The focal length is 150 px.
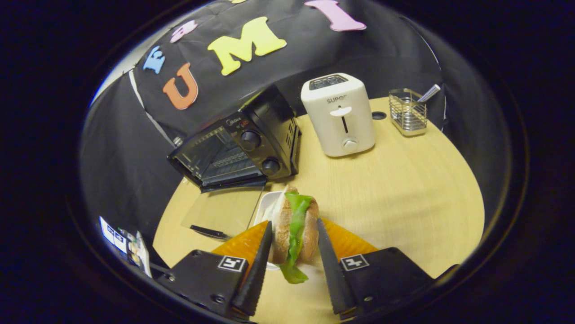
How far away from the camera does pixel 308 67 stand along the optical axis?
1.467 ft

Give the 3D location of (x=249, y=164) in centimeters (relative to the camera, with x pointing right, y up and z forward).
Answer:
(-10.2, 0.3, 35.7)

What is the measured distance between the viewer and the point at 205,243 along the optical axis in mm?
282

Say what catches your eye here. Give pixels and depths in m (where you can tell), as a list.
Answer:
- sandwich [295,229]: 0.123 m
- white toaster [339,114]: 0.218 m
- black electric oven [242,146]: 0.231 m
- small white dish [265,211]
- wire cutlery holder [407,112]

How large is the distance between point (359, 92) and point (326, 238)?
0.802ft

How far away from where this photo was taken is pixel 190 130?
2.484ft

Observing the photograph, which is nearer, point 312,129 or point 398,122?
point 398,122

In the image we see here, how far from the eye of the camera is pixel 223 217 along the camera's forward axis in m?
0.314

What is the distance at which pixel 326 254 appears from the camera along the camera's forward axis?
0.089 metres

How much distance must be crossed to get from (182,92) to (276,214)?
942mm

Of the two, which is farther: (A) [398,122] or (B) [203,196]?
(B) [203,196]

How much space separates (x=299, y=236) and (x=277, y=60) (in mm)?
660

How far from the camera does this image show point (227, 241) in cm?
9.4

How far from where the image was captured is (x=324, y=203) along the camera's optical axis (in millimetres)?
242

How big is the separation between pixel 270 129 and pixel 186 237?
464 millimetres

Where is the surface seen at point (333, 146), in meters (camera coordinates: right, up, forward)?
(0.093, 0.044, 0.287)

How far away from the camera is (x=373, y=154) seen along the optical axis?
0.894 feet

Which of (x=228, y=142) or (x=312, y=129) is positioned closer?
(x=312, y=129)
